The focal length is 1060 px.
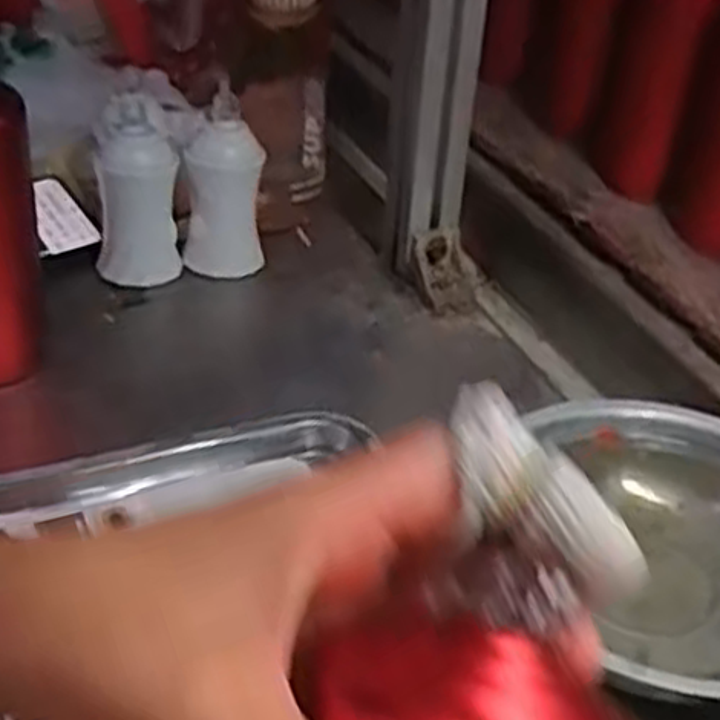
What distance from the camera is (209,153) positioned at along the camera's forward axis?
30.08 inches

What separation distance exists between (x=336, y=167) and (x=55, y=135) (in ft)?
0.72

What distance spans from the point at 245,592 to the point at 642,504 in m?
0.42

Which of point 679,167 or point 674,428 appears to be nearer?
point 674,428

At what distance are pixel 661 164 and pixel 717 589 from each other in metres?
0.46

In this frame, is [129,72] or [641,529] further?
[129,72]

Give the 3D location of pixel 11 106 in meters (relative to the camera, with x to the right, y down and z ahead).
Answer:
(-0.194, -0.139, 0.601)

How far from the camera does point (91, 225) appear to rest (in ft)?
2.66

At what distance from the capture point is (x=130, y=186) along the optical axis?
0.73 m

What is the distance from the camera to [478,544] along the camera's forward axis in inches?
9.50

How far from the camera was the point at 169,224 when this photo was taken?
2.509 ft

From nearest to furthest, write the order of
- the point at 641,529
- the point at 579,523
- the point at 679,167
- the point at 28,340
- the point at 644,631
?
1. the point at 579,523
2. the point at 644,631
3. the point at 641,529
4. the point at 28,340
5. the point at 679,167

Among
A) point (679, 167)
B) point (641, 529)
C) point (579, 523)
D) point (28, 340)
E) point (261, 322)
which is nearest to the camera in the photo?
point (579, 523)

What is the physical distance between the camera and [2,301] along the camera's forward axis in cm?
66.3

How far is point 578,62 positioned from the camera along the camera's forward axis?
0.96 m

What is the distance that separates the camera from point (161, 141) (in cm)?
75.1

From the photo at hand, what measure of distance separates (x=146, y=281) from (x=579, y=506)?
1.931 ft

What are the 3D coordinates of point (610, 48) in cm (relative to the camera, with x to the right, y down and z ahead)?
(21.1, -26.0, 94.1)

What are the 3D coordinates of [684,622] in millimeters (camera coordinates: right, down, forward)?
(163, 132, 525)

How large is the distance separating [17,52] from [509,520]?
72.0cm

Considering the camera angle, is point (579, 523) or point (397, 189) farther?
point (397, 189)

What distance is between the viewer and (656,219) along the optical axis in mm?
880

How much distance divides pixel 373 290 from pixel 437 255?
6.3 centimetres
